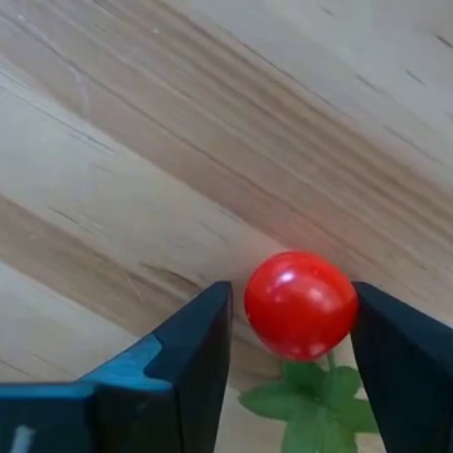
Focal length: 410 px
<question>5 centimetres wide hole, the small red tomato seen at (x=301, y=297) pass or not</question>
<answer>yes</answer>
